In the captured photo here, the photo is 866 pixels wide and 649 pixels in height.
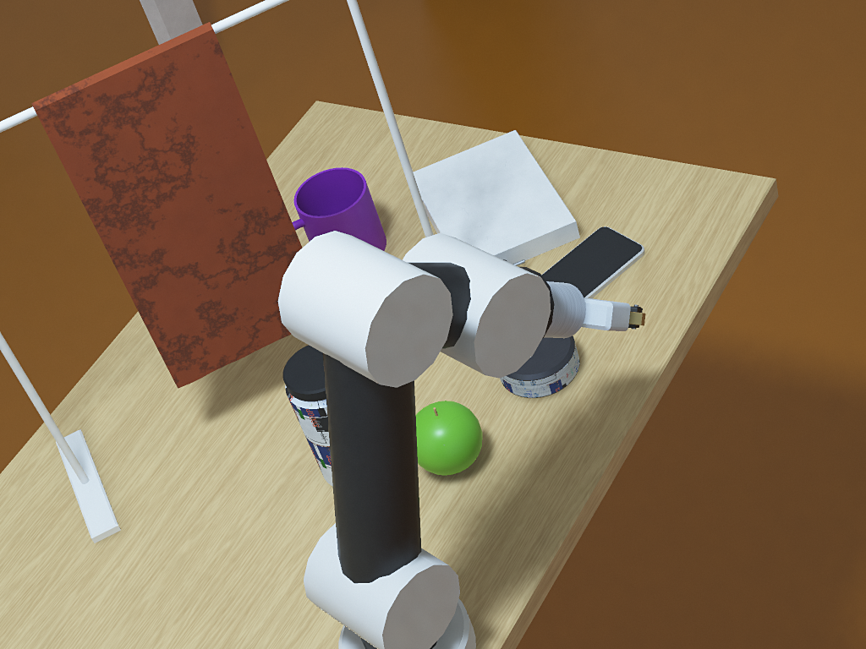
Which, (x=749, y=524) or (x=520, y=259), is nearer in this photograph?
(x=520, y=259)

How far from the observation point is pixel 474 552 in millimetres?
1592

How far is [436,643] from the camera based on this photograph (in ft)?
4.874

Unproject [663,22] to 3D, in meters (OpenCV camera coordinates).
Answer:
(0.483, -0.634, 3.502)

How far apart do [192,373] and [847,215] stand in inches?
63.06

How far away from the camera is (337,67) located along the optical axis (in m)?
3.678

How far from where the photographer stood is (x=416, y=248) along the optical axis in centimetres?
140.2

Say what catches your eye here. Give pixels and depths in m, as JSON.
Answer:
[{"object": "box", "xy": [496, 200], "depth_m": 1.907}]

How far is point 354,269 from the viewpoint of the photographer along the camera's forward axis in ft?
4.161

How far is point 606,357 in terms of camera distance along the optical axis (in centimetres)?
172.9

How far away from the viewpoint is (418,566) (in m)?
1.406

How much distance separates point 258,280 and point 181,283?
81 mm

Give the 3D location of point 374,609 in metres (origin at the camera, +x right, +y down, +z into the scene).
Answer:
(-0.049, 0.239, 1.398)

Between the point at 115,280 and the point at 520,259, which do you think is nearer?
the point at 520,259

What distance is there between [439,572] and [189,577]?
34.5 cm

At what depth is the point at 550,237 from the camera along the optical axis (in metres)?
1.853

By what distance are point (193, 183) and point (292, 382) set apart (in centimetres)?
21.2

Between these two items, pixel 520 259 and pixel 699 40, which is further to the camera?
pixel 699 40
